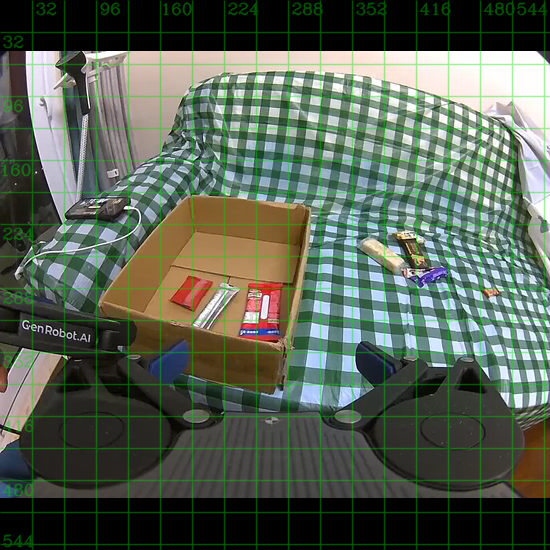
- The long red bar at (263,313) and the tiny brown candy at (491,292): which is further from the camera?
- the tiny brown candy
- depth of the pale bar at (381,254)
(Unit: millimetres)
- about 556 mm
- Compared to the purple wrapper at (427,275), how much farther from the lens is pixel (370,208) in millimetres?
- about 184 mm
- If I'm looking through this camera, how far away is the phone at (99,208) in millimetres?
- about 425 mm
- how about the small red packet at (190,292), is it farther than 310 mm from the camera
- yes
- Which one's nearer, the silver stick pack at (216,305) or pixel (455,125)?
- the silver stick pack at (216,305)
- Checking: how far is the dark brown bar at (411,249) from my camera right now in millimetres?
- about 579 mm
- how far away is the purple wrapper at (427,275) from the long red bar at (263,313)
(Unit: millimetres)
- about 394 mm
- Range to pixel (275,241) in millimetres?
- about 574 mm
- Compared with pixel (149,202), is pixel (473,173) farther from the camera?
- yes
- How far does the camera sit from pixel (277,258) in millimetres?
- about 535 mm
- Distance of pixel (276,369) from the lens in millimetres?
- about 307 mm
